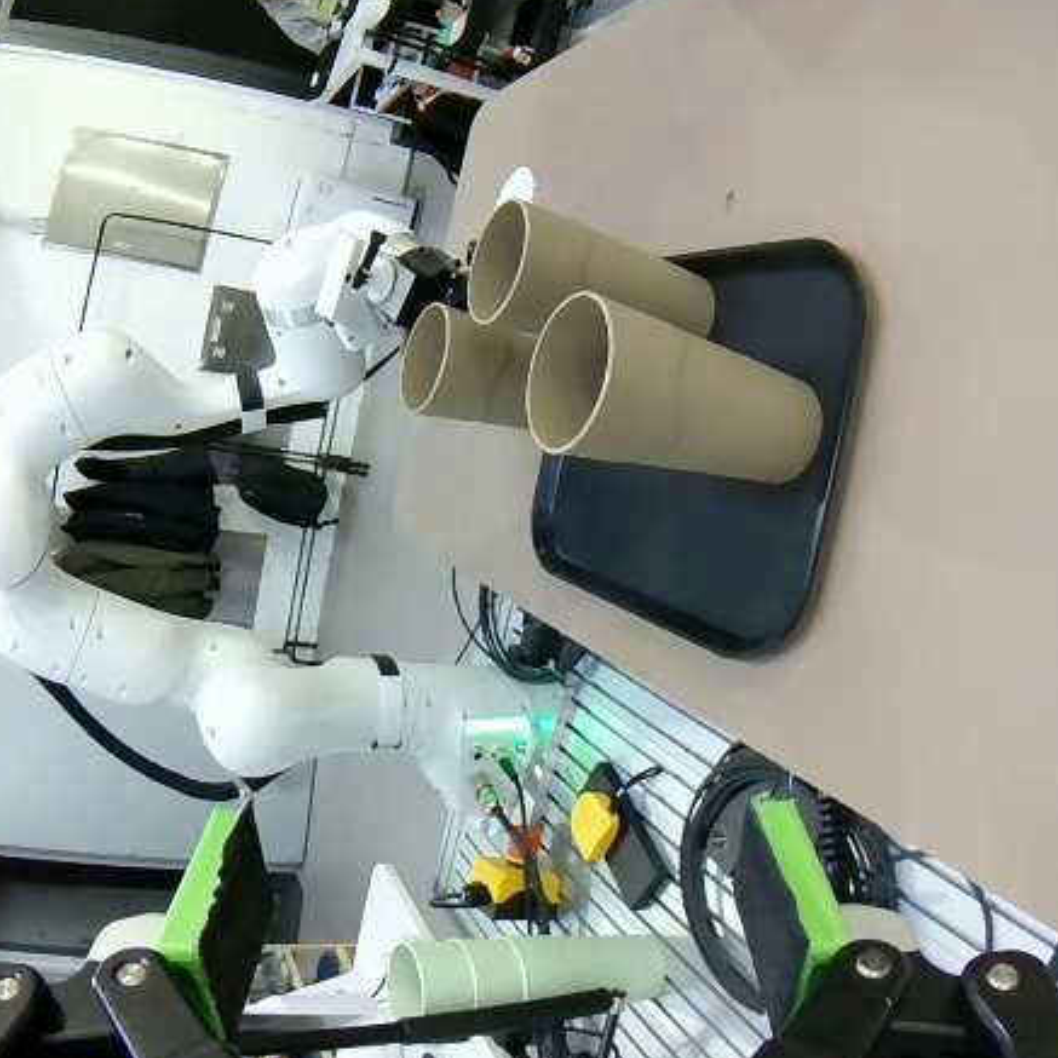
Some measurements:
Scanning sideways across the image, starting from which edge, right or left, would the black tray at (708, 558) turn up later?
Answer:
left
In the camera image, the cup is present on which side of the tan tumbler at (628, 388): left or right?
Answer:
left
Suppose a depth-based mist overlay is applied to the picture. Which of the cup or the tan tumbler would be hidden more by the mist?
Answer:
the cup
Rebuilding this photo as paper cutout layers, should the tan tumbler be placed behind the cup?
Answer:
no
